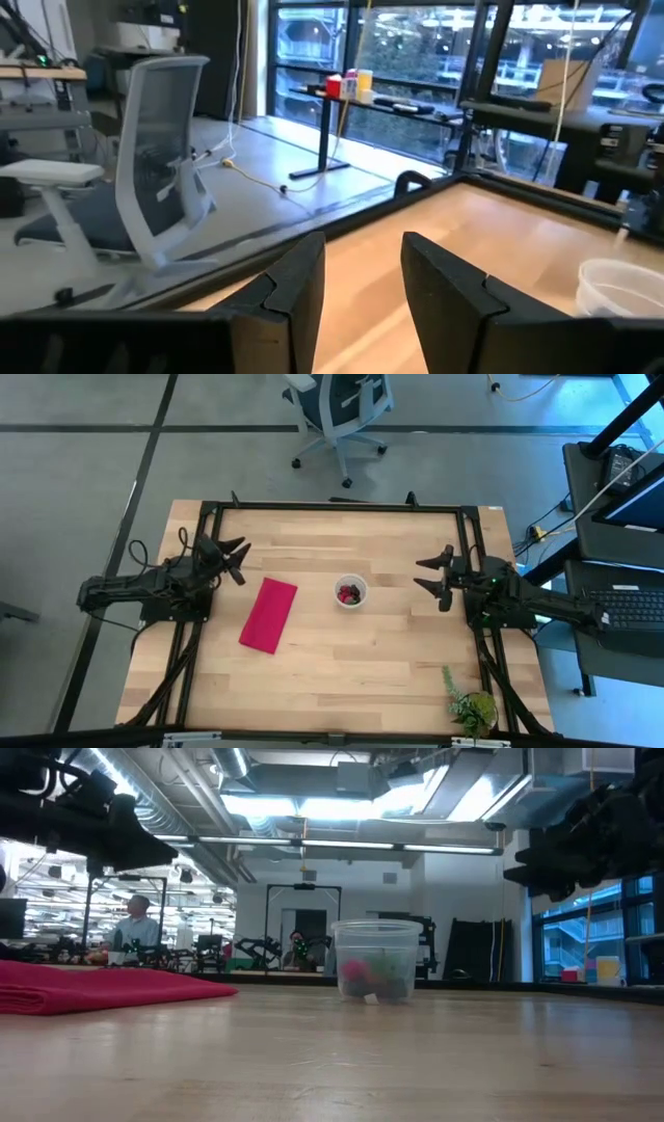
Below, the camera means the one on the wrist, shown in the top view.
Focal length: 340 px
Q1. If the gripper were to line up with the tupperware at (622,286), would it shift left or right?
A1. right

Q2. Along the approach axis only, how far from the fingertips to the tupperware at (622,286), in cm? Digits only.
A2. 18.1

